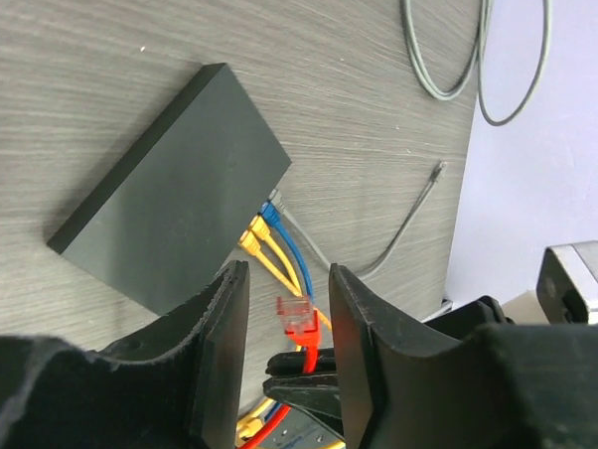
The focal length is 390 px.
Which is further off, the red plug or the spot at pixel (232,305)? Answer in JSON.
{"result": "red plug"}
